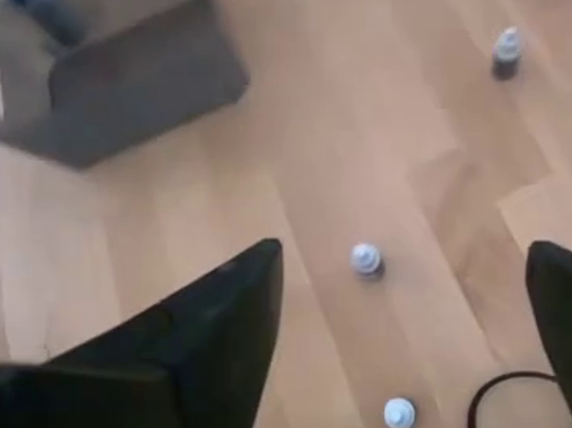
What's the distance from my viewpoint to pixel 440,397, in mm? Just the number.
314
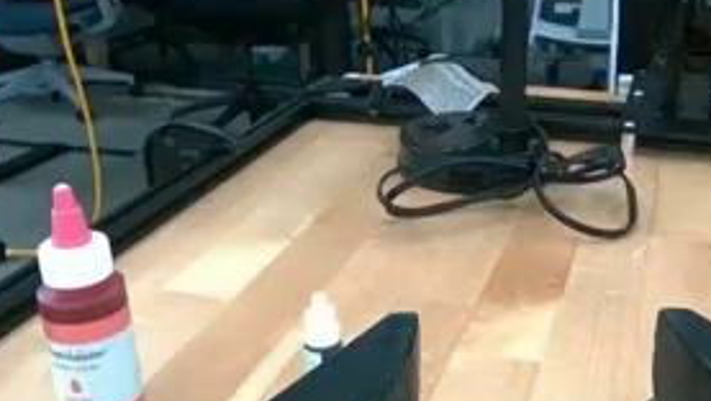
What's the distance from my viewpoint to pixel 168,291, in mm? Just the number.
522
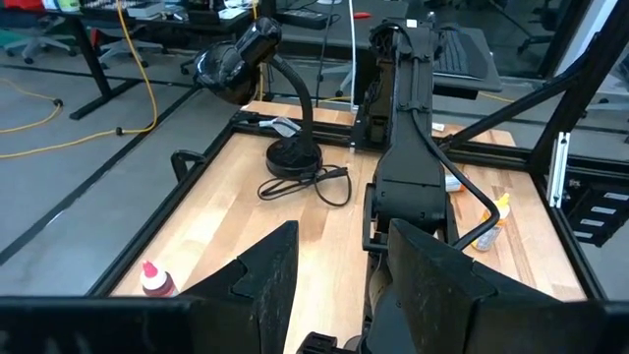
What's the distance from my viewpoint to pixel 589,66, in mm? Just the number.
561
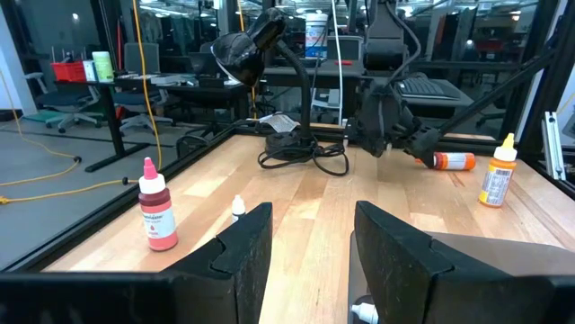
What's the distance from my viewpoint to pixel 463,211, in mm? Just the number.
460
